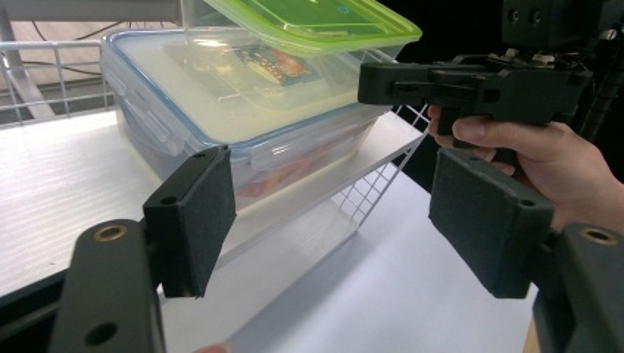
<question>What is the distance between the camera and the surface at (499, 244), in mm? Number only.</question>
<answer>78</answer>
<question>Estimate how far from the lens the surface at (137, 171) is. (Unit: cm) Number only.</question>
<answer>21.0</answer>
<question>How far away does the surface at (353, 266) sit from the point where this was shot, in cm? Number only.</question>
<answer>46.5</answer>
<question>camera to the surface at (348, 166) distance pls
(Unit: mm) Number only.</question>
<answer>288</answer>
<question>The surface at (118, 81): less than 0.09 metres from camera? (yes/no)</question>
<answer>no</answer>
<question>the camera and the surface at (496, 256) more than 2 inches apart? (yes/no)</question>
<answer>yes</answer>
